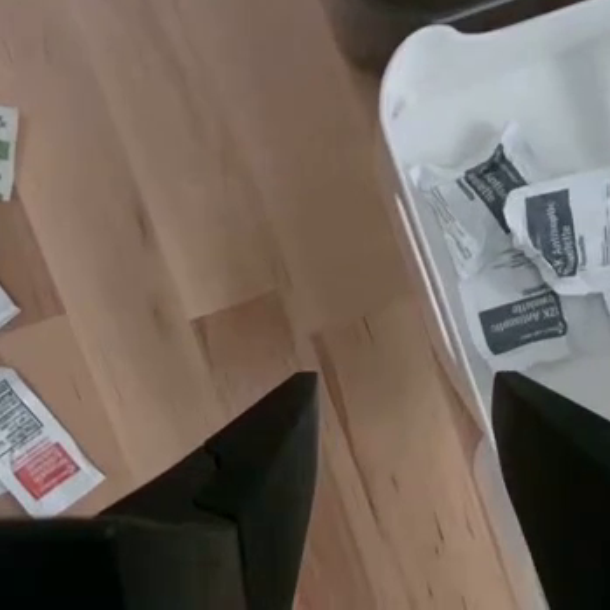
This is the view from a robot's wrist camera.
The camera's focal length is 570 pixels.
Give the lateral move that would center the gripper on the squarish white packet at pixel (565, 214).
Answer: 70 mm right
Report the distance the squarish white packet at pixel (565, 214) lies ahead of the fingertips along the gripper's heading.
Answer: 128 mm
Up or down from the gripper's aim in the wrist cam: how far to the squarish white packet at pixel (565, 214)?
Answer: 7 mm up
